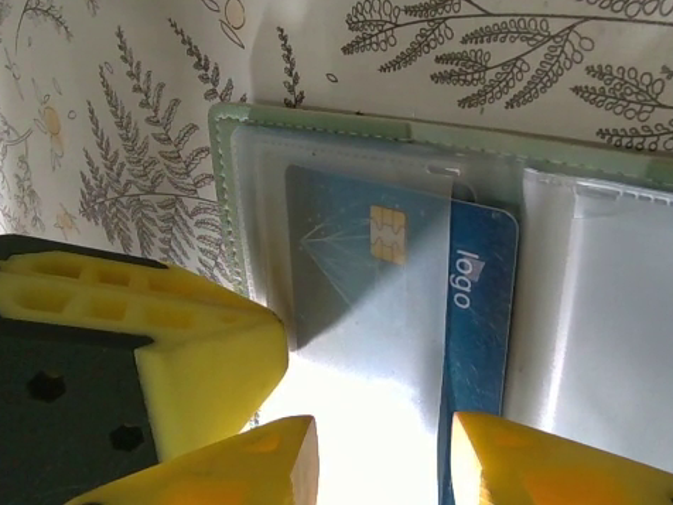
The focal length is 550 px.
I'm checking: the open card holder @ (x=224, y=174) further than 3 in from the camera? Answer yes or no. yes
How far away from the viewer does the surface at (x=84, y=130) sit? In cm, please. It's roughly 20.6 cm from the lens.
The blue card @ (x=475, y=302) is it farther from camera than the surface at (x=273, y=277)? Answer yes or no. no
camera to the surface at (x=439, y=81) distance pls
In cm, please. Approximately 10.0 cm.
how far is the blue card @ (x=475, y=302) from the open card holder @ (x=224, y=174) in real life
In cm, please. I get 8.3 cm.
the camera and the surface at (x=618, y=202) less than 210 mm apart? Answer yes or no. yes
